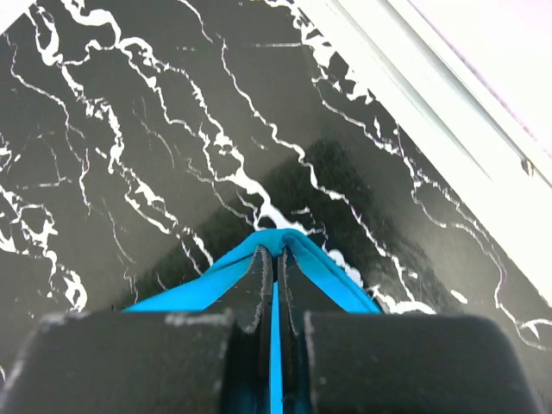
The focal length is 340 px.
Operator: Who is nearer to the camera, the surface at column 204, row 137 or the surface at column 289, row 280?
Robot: the surface at column 289, row 280
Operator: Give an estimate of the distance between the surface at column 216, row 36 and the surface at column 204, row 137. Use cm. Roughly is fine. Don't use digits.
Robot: seven centimetres
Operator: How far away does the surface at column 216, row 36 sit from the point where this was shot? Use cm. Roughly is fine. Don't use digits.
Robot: twenty-three centimetres
